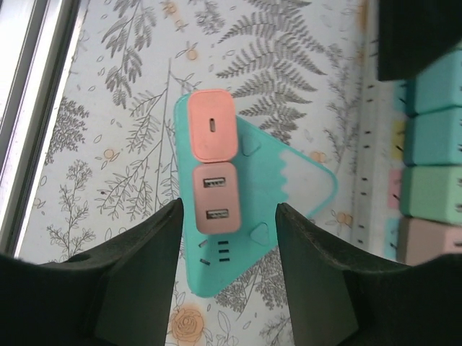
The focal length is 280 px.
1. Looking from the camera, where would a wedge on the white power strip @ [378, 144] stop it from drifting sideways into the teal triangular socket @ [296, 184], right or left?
left
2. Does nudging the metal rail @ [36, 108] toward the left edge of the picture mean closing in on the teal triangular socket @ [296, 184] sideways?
no
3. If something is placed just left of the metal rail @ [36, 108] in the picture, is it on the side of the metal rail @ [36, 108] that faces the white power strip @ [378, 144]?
no
